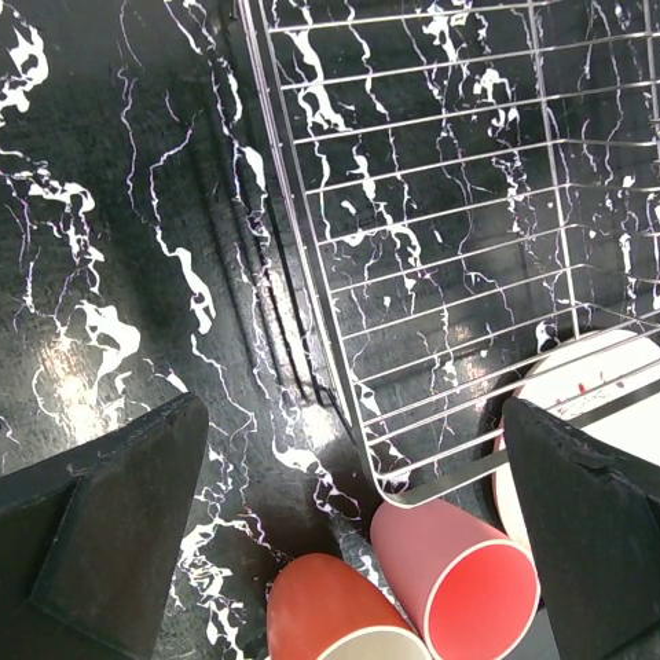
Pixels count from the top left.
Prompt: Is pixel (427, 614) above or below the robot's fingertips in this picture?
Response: below

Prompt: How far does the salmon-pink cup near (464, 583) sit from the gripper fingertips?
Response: about 25.6 cm

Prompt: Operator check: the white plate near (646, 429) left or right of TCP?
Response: right

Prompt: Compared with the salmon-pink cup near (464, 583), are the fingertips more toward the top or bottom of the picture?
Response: top

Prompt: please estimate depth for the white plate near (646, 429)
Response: about 47.0 cm

